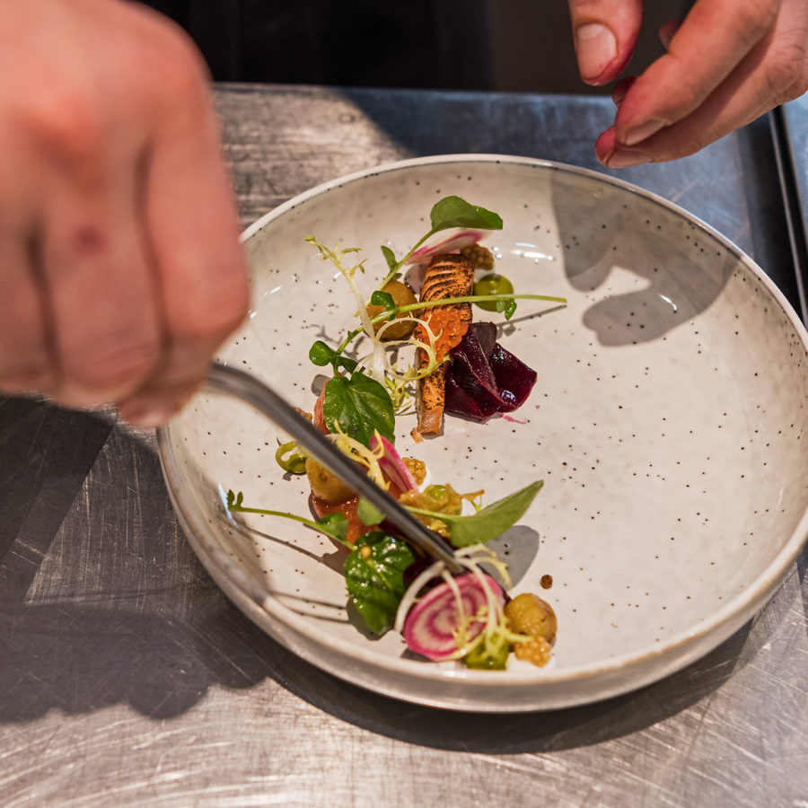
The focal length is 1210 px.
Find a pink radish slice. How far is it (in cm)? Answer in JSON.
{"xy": [446, 616], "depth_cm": 40.6}
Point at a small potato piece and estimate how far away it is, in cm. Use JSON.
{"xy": [399, 300], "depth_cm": 51.7}
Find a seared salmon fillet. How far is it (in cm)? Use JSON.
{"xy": [444, 330], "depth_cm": 49.5}
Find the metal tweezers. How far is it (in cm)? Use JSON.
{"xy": [326, 455], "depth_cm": 37.1}
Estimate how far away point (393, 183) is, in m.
0.54
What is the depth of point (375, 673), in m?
0.39
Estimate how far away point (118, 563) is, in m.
0.46
